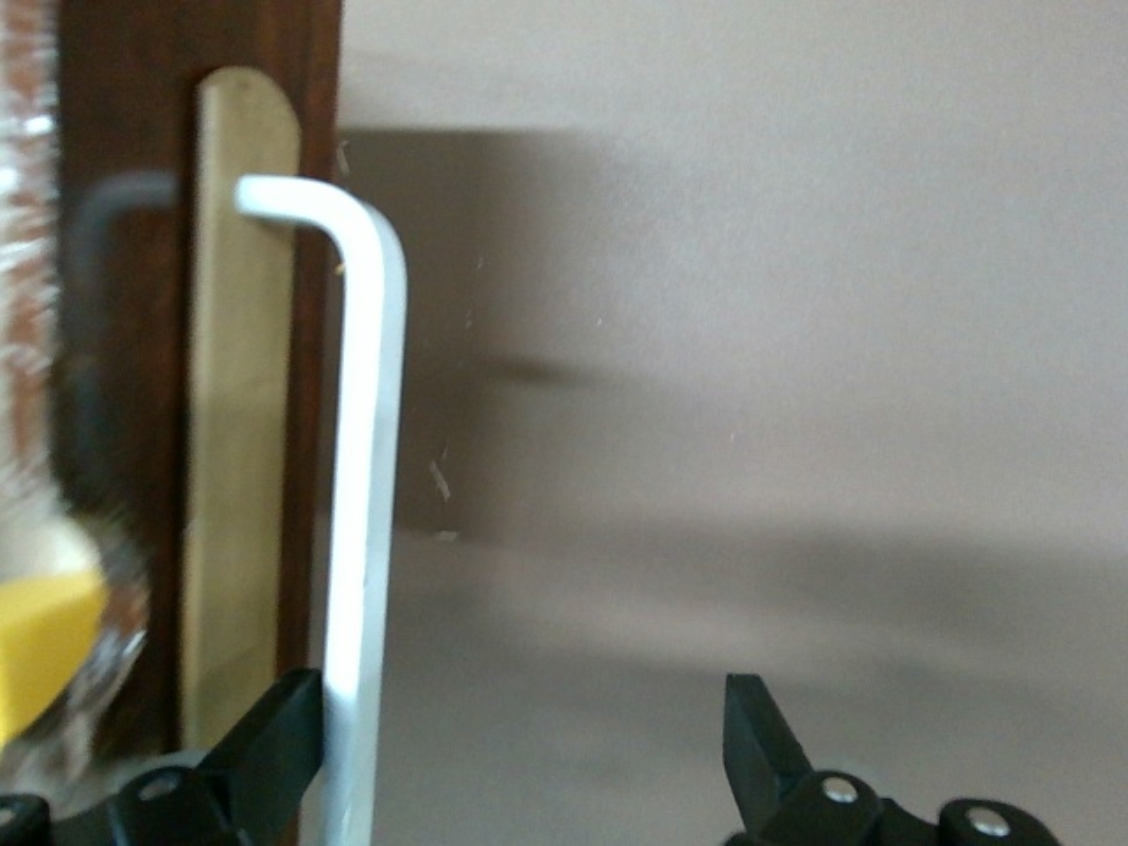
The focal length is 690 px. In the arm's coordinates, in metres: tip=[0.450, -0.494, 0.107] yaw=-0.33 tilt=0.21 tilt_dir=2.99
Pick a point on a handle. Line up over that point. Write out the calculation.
Handle: at (363, 529)
Going straight down, the gripper lands at: (605, 546)
Offset right in the picture: about -0.026 m
Offset up in the picture: about 0.045 m
Picture right, in the arm's axes = (cos(yaw), sin(yaw)) = (cos(-0.33), sin(-0.33)) = (0.946, -0.324)
Picture up, in the arm's axes = (-sin(yaw), cos(yaw)) = (0.324, 0.946)
Move = offset right * picture right + offset up * picture up = -0.026 * (0.946, -0.324) + 0.045 * (0.324, 0.946) = (-0.010, 0.051) m
Target = tip + move = (0.450, -0.494) + (-0.010, 0.051) = (0.440, -0.443) m
Length of the move = sqrt((-0.010)^2 + 0.051^2) = 0.052 m
Lined up already (within 0.02 m)? 0.052 >= 0.02, so no
